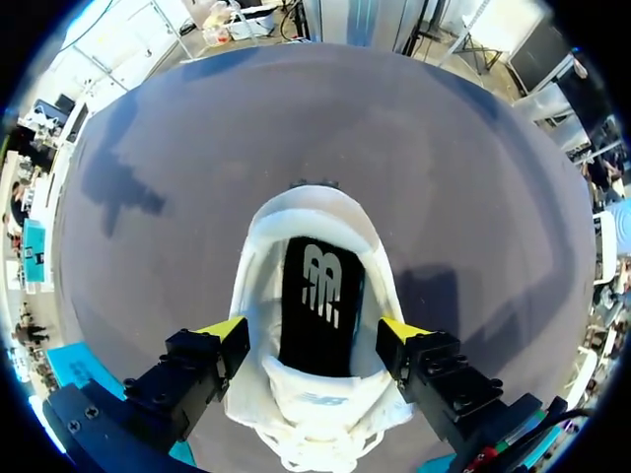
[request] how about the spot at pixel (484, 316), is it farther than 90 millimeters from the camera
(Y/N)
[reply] Y
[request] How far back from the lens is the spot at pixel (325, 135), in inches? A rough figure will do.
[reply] 8 inches
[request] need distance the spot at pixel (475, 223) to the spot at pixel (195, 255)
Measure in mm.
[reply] 310 millimeters
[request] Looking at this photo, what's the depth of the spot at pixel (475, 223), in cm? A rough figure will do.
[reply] 18 centimeters
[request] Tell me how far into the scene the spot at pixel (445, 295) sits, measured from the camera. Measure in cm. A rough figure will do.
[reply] 18 centimeters
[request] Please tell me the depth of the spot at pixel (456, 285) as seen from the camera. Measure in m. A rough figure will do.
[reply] 0.18 meters
